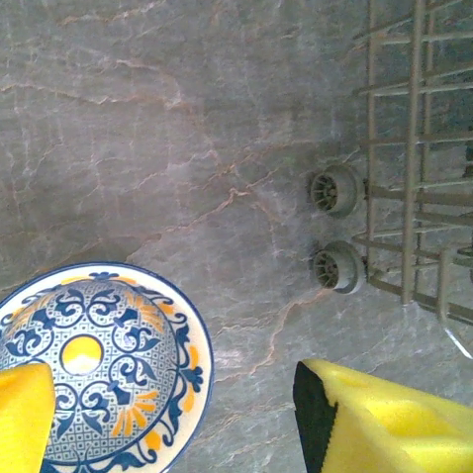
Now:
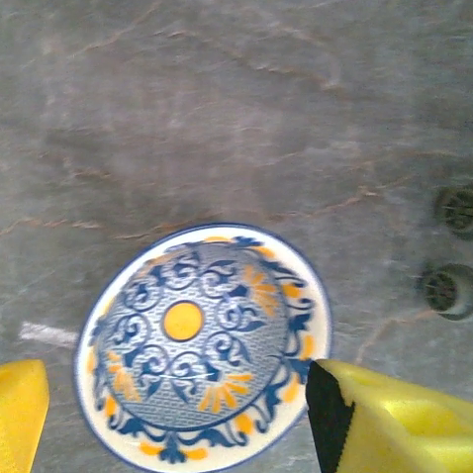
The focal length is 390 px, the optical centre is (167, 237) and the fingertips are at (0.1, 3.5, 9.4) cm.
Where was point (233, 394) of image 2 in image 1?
[143, 413]
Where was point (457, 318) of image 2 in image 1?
[346, 290]
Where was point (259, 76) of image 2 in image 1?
[103, 110]
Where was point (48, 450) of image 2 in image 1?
out of view
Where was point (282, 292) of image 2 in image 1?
[160, 310]
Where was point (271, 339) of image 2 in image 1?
[167, 354]
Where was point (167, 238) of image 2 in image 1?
[23, 288]
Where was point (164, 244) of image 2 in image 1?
[20, 295]
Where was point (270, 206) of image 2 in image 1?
[145, 227]
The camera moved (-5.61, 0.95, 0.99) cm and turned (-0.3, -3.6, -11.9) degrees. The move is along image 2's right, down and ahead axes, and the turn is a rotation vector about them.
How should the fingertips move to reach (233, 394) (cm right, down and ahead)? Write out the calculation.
Same point in image 1: (143, 413)
Lens distortion: small
Corrected for the turn = (143, 413) rotated by (0.3, 3.6, 11.9) degrees = (132, 404)
Shift in x = 132 - 233 = -101 px
Pixels from centre = 132 - 167 = -35 px
Depth = (focal length * move right - pixels from centre * move ahead) / shift = (390 * (-5.61) - (-35) * 0.99) / (-101) = (-2187.9 - (-34.65)) / (-101) = -2153.25 / (-101) = 21.3 cm
Right of the camera = (x - centre x) * depth / focal length = (233 - 167) * 21.3 / 390 = 3.6 cm
Down from the camera = (y - centre y) * depth / focal length = (394 - 237) * 21.3 / 390 = 8.6 cm
From the fingertips = (right, down, depth) - fingertips = (3.6, 8.6, 21.3) - (0.1, 3.5, 9.4) = (3.5, 5.1, 11.9) cm
Between the fingers? no
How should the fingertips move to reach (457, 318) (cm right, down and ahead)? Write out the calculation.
Same point in image 1: (346, 290)
Lens distortion: small
Corrected for the turn = (346, 290) rotated by (0.3, 3.6, 11.9) degrees = (361, 329)
Shift in x = 361 - 457 = -96 px
Pixels from centre = 361 - 167 = 194 px
Depth = (focal length * move right - pixels from centre * move ahead) / shift = (390 * (-5.61) - 194 * 0.99) / (-96) = (-2187.9 - 192.06) / (-96) = -2379.96 / (-96) = 24.8 cm
Right of the camera ≈ 18.7 cm
Down from the camera ≈ 5.2 cm
From the fingertips = (right, down, depth) - fingertips = (18.7, 5.2, 24.8) - (0.1, 3.5, 9.4) = (18.6, 1.7, 15.4) cm
Between the fingers? no
